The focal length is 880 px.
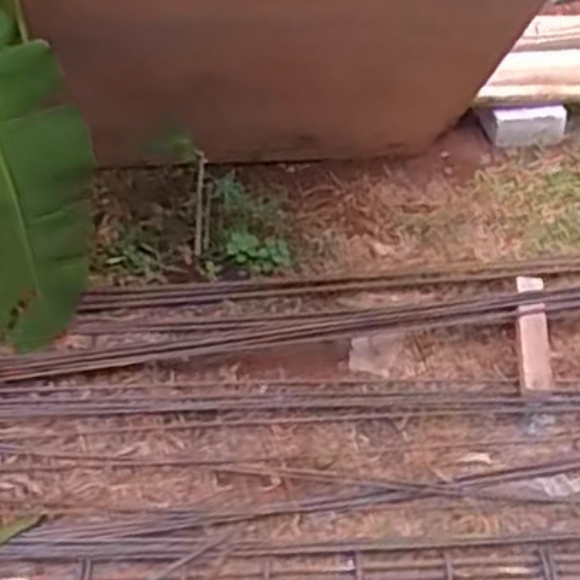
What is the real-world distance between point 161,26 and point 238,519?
94.9 cm

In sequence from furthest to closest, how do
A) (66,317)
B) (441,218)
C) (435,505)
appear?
1. (441,218)
2. (66,317)
3. (435,505)

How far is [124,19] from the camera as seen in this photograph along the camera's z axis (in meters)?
1.688

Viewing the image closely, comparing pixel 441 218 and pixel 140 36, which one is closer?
pixel 140 36

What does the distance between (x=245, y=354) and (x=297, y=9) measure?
0.714 meters

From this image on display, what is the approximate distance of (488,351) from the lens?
1.881 meters

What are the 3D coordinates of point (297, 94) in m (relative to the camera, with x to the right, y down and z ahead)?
(0.020, -0.459, 2.057)

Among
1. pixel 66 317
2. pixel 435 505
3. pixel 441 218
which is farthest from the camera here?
pixel 441 218

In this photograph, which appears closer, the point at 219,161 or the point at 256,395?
the point at 256,395

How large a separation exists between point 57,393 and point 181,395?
0.772ft

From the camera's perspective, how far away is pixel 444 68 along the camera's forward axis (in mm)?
1983

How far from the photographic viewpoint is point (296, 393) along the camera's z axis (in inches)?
71.27

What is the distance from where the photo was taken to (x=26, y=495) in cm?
164.8

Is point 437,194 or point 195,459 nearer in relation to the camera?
point 195,459

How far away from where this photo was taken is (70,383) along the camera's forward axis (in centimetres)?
176.1

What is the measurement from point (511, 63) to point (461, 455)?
48.52 inches

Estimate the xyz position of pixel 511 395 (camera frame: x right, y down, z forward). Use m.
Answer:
(0.456, 0.217, 1.789)

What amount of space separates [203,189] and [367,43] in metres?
0.534

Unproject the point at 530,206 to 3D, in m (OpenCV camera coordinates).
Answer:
(0.649, -0.224, 2.319)

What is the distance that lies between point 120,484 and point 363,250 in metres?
0.879

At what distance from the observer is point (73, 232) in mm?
1640

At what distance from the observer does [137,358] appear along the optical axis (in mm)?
1837

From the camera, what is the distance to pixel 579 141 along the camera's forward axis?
2457 millimetres
